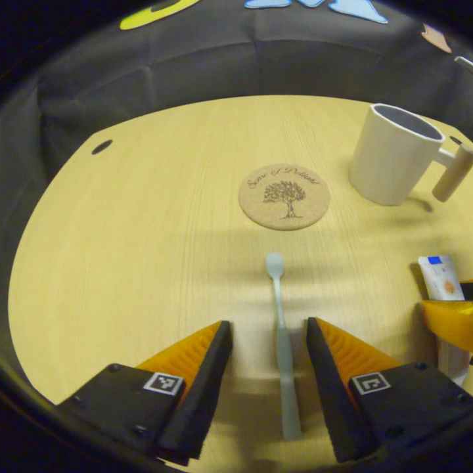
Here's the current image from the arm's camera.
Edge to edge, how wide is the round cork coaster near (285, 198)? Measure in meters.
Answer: Roughly 0.094 meters.
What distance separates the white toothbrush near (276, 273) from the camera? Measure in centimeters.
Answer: Depth: 16.7 centimeters.
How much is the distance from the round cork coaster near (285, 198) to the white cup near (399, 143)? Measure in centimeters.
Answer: Just about 13.0 centimeters.
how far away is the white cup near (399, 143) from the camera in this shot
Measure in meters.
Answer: 0.141 meters, roughly.
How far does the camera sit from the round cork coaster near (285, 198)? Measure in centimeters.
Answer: About 21.0 centimeters from the camera.
